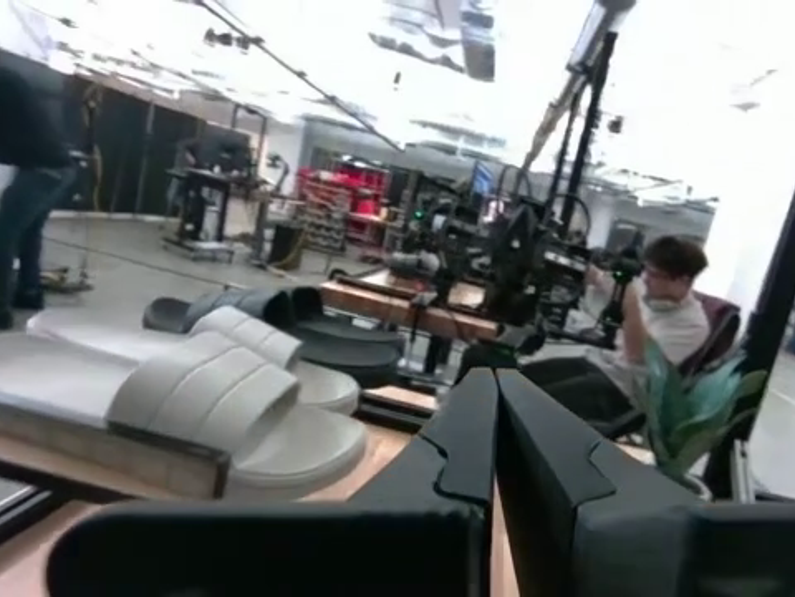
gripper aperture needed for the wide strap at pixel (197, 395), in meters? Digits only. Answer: 0.094
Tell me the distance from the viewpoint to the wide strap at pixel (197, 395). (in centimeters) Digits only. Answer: 29.9
